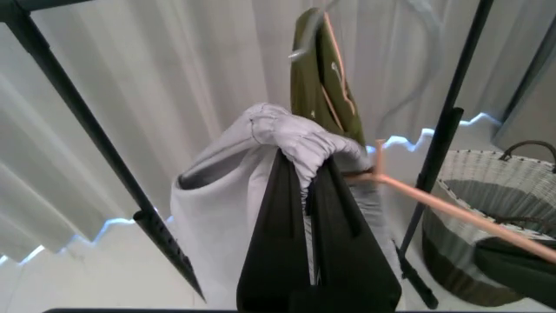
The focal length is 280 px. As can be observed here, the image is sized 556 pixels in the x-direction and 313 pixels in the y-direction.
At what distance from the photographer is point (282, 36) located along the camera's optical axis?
104.0 cm

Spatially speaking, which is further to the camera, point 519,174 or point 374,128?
point 374,128

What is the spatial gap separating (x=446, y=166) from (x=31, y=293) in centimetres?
181.5

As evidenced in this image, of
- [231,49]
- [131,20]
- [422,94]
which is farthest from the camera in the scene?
[422,94]

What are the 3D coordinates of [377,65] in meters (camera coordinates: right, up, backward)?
(0.457, 0.415, -1.268)

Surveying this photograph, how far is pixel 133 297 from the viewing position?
1168 mm

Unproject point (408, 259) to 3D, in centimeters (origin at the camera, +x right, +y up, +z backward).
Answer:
(54.9, -42.2, -116.2)

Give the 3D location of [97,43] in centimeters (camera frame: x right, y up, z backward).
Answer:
(-57.8, 37.2, -90.3)

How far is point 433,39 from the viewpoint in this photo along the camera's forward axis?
1.244m

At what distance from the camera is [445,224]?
907 millimetres

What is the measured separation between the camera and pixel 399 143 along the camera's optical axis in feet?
5.632

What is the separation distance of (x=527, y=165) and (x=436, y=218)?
345mm

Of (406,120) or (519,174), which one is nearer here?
(519,174)

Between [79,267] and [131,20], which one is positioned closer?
[131,20]

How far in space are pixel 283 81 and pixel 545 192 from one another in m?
1.010

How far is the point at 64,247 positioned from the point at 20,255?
7.29 inches

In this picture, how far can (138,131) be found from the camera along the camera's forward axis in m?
1.184

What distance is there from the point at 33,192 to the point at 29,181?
0.064 metres

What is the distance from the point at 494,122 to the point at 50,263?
2592 millimetres

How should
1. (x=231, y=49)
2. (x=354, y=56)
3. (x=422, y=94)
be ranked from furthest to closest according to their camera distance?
1. (x=422, y=94)
2. (x=354, y=56)
3. (x=231, y=49)

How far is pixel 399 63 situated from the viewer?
129.6 centimetres

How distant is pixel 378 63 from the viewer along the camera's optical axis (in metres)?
1.266

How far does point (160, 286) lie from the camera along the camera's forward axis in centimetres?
119.3
